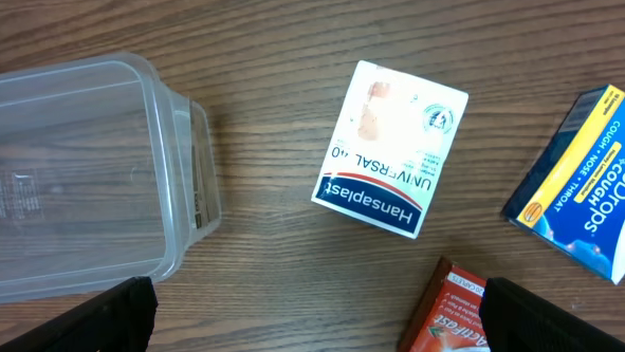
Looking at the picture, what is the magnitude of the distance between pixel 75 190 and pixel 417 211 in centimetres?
29.4

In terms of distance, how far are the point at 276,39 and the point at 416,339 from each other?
256 mm

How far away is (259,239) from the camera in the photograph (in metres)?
0.290

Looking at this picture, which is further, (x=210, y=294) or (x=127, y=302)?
(x=210, y=294)

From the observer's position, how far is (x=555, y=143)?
0.251m

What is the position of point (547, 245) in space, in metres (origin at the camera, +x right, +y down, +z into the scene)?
(0.183, 0.054, 0.265)

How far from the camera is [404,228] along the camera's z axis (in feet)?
0.788

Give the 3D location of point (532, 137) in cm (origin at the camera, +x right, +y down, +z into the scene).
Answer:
(17.0, -2.9, 26.2)

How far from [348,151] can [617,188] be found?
0.601 ft

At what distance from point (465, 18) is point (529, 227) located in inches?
6.49

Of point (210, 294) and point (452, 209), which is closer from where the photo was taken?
point (452, 209)

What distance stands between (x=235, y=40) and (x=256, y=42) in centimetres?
1.8

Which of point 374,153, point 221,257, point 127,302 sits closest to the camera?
point 127,302

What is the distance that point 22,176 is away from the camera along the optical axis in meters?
0.312

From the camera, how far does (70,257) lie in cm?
31.0

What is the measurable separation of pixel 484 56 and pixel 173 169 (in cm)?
24.2

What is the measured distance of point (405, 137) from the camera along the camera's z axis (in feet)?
0.783

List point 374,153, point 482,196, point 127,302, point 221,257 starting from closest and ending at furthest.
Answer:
point 127,302
point 374,153
point 482,196
point 221,257

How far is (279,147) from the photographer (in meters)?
0.285

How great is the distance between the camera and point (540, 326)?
0.069 m

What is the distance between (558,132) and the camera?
10.01 inches

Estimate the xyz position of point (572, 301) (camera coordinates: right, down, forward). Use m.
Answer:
(0.202, 0.098, 0.265)

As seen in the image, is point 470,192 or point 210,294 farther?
point 210,294
